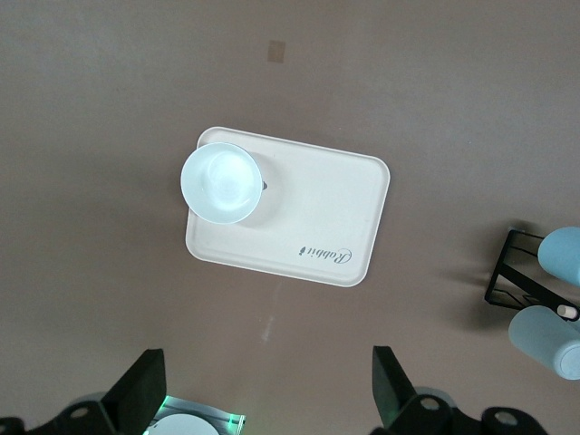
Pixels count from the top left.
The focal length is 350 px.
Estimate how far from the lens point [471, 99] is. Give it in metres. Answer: Approximately 0.528 metres
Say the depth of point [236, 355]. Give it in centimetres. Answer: Approximately 63.7 centimetres
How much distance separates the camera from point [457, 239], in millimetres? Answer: Approximately 579 millimetres
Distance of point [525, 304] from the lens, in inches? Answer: Approximately 23.5 inches
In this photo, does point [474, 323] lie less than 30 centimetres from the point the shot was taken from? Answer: No
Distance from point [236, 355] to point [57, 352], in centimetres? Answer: Approximately 33.4 centimetres
